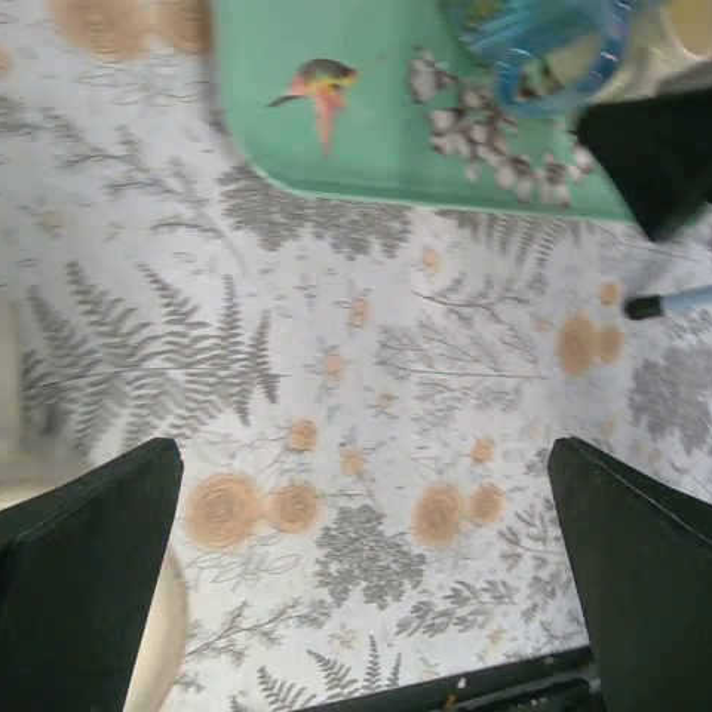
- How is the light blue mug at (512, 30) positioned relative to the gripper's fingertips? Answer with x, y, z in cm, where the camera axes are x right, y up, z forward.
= [7.7, 20.5, 20.5]
